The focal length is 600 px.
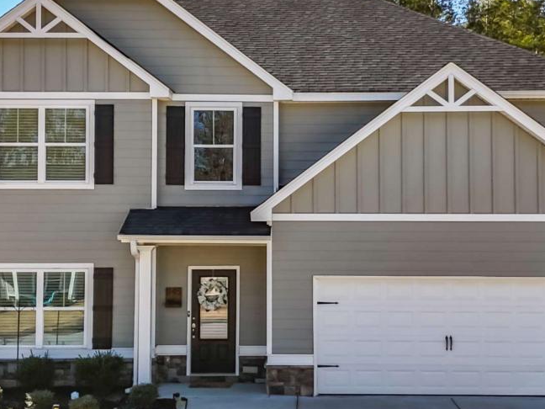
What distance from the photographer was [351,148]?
32.7ft

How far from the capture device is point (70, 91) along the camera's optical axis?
10937 mm

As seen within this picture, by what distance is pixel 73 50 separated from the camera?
35.9 feet

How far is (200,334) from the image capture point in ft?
37.3

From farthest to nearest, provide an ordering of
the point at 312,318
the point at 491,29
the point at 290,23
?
the point at 491,29
the point at 290,23
the point at 312,318

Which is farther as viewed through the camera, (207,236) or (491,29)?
(491,29)

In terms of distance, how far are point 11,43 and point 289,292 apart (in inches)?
267

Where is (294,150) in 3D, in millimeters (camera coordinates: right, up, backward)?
(429, 1057, -11704)

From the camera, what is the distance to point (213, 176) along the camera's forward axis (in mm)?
11483

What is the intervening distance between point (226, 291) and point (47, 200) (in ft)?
12.1

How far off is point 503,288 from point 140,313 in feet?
20.4

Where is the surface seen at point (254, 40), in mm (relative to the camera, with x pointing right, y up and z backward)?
(-410, 3684, -13477)

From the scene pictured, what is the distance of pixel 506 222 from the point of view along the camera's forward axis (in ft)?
32.9

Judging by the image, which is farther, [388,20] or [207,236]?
[388,20]

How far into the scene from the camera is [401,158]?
395 inches

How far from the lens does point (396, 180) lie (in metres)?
10.0

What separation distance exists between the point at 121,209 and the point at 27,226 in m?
1.73

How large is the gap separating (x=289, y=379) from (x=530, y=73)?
770 centimetres

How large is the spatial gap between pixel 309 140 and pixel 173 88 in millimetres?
2797

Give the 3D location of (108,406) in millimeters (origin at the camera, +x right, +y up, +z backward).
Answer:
(-2576, -3160, -9491)

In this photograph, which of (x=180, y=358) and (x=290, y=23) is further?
(x=290, y=23)

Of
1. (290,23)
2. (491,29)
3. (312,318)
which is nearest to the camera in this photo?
(312,318)

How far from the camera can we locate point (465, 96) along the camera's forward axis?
9.95 m
